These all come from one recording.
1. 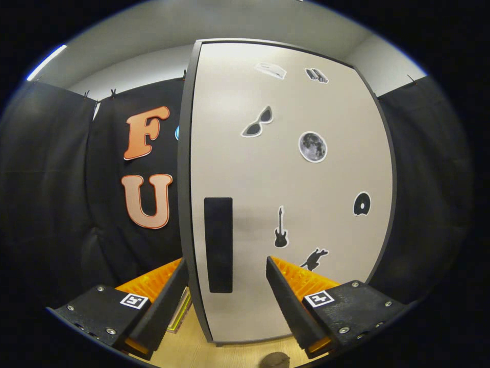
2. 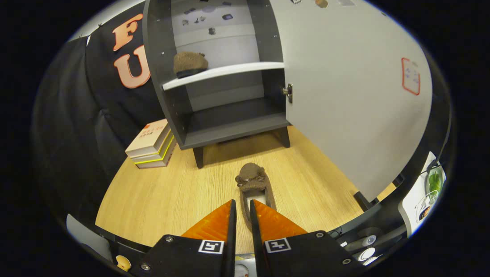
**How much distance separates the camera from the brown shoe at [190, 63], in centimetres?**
about 30.9cm

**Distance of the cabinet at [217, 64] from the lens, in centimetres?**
about 53.5cm

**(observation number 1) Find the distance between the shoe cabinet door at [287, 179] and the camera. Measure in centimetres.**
about 20.5cm

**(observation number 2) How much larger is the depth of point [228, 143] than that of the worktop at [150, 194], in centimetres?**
about 19.5cm

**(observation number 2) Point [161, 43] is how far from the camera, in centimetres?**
about 27.5cm

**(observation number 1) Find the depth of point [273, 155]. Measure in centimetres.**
about 20.5cm

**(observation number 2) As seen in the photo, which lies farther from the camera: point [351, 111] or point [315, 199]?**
point [315, 199]

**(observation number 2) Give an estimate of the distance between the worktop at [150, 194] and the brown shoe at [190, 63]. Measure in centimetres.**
about 45.6cm

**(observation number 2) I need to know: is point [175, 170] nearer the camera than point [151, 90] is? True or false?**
true

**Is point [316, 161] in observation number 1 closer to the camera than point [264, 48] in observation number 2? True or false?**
true

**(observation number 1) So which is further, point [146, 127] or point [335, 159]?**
point [146, 127]

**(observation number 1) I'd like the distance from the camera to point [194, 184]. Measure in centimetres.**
about 19.9cm

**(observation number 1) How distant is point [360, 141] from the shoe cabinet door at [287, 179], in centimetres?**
about 15.6cm

